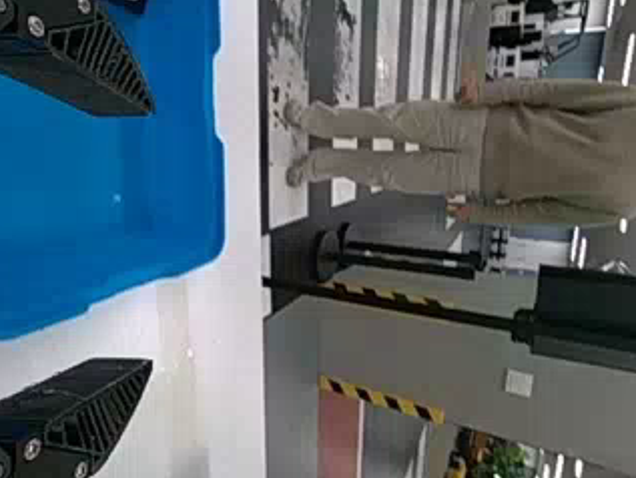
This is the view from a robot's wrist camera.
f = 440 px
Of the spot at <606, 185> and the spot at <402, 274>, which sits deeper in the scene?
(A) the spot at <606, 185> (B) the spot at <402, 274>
(B) the spot at <402, 274>
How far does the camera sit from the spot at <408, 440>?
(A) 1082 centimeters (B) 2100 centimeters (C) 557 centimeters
(C) 557 centimeters
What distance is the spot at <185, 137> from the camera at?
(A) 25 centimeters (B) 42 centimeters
(B) 42 centimeters
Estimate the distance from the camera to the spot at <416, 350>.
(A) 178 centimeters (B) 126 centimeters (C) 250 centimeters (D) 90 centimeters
(C) 250 centimeters
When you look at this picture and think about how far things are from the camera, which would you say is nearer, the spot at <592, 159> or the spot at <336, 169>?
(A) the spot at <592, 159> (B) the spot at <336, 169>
(A) the spot at <592, 159>
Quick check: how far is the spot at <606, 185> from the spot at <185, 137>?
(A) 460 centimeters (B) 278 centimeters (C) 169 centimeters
(C) 169 centimeters
